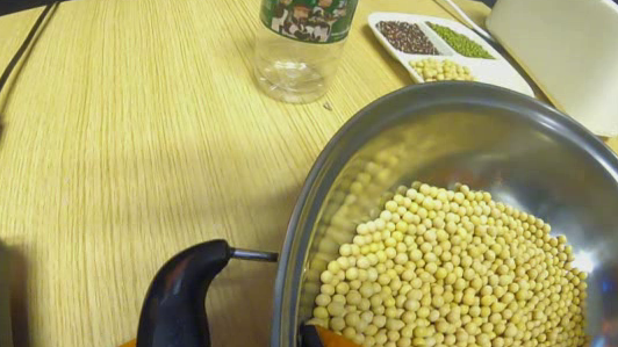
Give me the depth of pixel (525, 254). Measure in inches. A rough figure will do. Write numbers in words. Eight inches.
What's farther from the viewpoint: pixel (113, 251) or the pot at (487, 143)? The pot at (487, 143).
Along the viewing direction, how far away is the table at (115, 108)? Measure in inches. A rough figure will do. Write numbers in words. Nine inches.
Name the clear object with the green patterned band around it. It is a clear plastic bottle or jar with a green patterned label.
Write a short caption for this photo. Soybean-like beans in a metal pot
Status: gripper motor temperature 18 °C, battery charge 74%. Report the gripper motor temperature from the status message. The gripper motor temperature is 18 °C.
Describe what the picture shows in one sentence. A shiny metal pot holding pale yellow beans sits on a light wooden table, with a clear plastic container and a divided white tray of beans behind it.
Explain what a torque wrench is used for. A torque wrench is used to tighten a bolt or nut to a specific torque.
